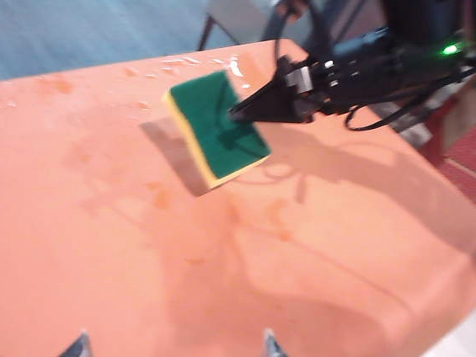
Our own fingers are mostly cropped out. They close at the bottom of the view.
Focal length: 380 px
What distance along the pointing axis separates the jaws from the sponge?
29.3 centimeters

Does the end effector have to travel left to line up with the sponge? Reply YES or NO.
NO

